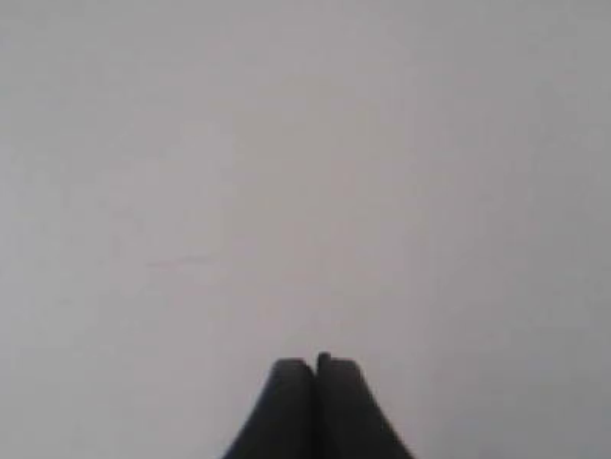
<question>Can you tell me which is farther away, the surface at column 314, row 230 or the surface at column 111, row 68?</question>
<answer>the surface at column 111, row 68</answer>
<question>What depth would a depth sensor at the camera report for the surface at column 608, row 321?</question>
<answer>25.3 cm</answer>
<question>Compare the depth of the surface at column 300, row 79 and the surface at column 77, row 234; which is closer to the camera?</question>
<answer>the surface at column 77, row 234</answer>
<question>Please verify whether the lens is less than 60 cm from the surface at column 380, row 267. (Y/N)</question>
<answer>Y</answer>
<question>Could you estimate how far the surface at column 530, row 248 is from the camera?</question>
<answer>27.3 cm</answer>
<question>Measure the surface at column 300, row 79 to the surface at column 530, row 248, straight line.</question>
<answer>13.0 cm</answer>
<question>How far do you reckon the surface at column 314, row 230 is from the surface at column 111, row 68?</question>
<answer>13.5 cm</answer>
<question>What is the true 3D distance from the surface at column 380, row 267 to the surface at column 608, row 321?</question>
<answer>7.7 cm</answer>
